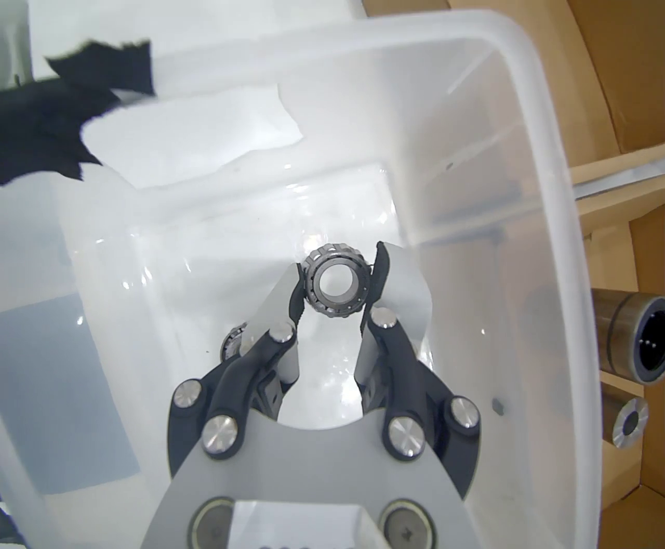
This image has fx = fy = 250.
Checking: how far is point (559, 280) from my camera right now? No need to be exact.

8 centimetres.

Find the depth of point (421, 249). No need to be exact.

16 centimetres.

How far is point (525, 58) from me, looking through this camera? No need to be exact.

7 centimetres.

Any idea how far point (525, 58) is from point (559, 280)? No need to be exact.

7 centimetres.

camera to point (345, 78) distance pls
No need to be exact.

8 centimetres.

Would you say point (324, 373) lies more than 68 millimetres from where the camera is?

Yes.

